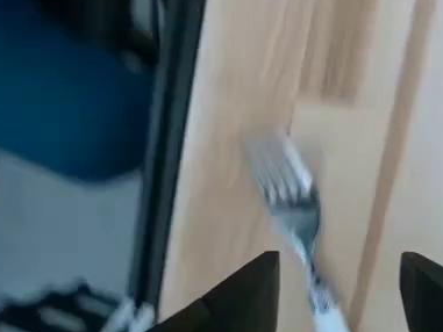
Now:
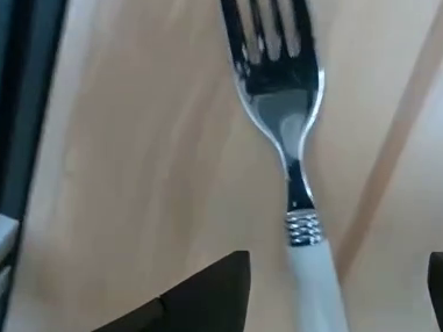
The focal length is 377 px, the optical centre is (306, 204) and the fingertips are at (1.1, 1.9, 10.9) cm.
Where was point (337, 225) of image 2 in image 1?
[345, 298]
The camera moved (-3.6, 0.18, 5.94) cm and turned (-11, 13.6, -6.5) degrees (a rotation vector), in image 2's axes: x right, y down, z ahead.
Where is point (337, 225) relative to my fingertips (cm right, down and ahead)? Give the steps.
In image 1: (345, 298)
Lens distortion: small
With the camera's turn undone = (345, 298) rotated by (11, -13.6, 6.5) degrees = (249, 223)
Disparity in x = 249 − 337 = -88 px
Pixels from centre = 249 − 306 = -57 px
Depth = (focal length × move right − pixels from centre × move ahead) / disparity = (377 × (-3.6) − (-57) × 5.94) / (-88) = (-1357.2 − (-338.58)) / (-88) = -1018.62 / (-88) = 11.6 cm
Right of the camera = (x − centre x) × depth / focal length = (337 − 306) × 11.6 / 377 = 1.0 cm
Down from the camera = (y − centre y) × depth / focal length = (225 − 204) × 11.6 / 377 = 0.6 cm
Offset = (right, down, depth) − fingertips = (1.0, 0.6, 11.6) − (1.1, 1.9, 10.9) = (-0.1, -1.3, 0.7) cm
Between the fingers? maybe
